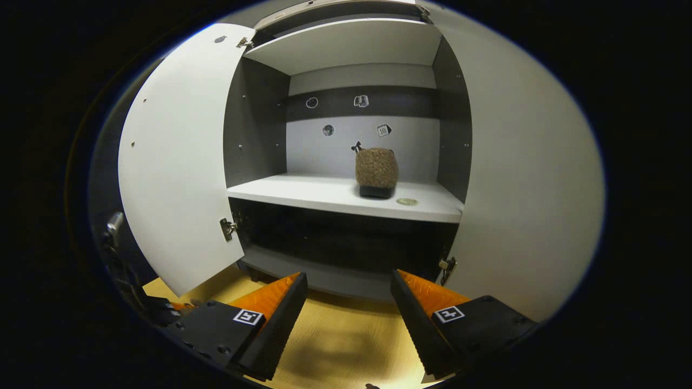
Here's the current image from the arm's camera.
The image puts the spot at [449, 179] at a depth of 33.4 cm.
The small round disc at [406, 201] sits 26.0 cm from the camera.
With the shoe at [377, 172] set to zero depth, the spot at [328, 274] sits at 9.1 cm.
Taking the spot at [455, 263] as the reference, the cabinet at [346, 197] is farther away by 9.5 cm.
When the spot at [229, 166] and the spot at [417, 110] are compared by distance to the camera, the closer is the spot at [229, 166].
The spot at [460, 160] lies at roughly 26.7 cm from the camera.
